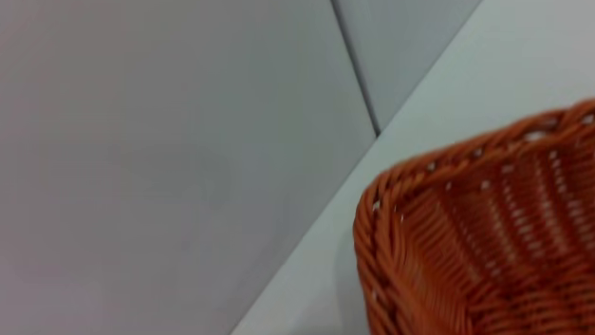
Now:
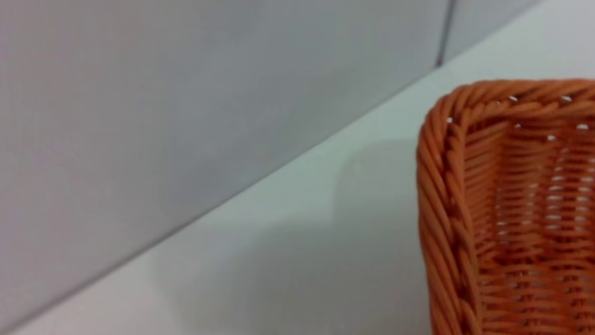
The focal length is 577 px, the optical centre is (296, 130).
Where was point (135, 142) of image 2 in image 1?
[111, 327]
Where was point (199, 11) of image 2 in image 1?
[121, 196]
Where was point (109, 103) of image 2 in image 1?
[69, 306]
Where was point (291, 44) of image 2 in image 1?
[225, 182]
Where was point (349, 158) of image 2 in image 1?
[331, 255]
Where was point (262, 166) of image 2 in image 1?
[252, 294]
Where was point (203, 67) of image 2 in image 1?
[148, 237]
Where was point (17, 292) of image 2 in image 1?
out of view
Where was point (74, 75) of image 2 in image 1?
[25, 296]
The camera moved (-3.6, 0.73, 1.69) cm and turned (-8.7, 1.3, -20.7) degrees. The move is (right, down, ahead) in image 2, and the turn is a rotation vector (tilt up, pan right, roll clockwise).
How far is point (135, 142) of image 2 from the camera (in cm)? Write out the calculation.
Same point in image 1: (111, 327)
Lens distortion: small
Corrected for the turn = (111, 327) rotated by (8.7, -1.3, 20.7) degrees = (61, 159)
Shift in x = 61 − 135 = -74 px
Pixels from centre = 61 − 296 = -235 px
Depth = (focal length × move right − pixels from centre × move ahead) ÷ shift = (577 × (-3.6) − (-235) × 1.69) ÷ (-74) = (-2077.2 − (-397.15)) ÷ (-74) = -1680.05 ÷ (-74) = 22.7 cm
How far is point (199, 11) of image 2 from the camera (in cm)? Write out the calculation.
Same point in image 1: (121, 196)
Lens distortion: small
Corrected for the turn = (121, 196) rotated by (8.7, -1.3, 20.7) degrees = (110, 41)
Shift in x = 110 − 199 = -89 px
Pixels from centre = 110 − 296 = -186 px
Depth = (focal length × move right − pixels from centre × move ahead) ÷ shift = (577 × (-3.6) − (-186) × 1.69) ÷ (-89) = (-2077.2 − (-314.34)) ÷ (-89) = -1762.86 ÷ (-89) = 19.8 cm
